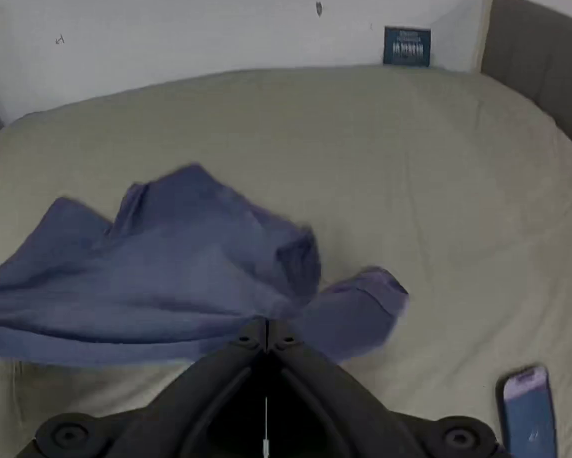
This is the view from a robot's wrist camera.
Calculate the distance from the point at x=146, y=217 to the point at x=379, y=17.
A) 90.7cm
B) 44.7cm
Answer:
A
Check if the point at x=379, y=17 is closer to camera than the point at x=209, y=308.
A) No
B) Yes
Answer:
A
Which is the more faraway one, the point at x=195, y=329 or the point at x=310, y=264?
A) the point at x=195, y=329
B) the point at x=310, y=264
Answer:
B
